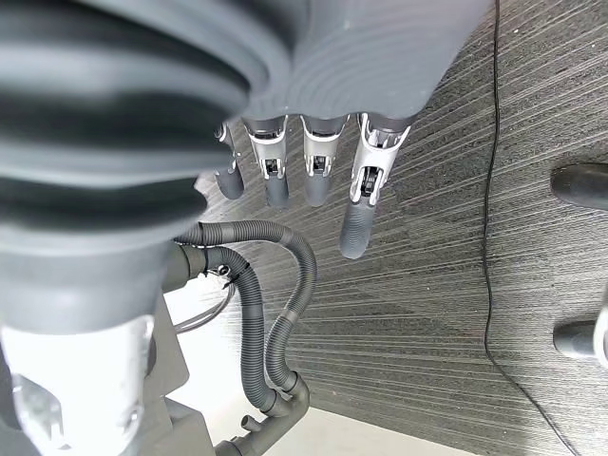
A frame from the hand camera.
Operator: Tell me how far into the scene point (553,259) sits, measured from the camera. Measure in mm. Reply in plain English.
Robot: Along the camera's viewing axis, point (553,259) is 512 millimetres out.
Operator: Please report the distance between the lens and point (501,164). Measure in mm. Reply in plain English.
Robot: Point (501,164) has a depth from the camera of 528 millimetres.
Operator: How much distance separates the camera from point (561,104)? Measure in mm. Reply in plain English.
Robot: Looking through the camera, point (561,104) is about 453 millimetres away.
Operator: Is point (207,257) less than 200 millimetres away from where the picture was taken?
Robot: no
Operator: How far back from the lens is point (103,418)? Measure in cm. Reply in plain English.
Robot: The depth of point (103,418) is 6.9 centimetres.
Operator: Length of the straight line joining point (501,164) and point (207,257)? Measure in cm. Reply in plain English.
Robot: The estimated distance from point (207,257) to point (501,164) is 53.1 centimetres.
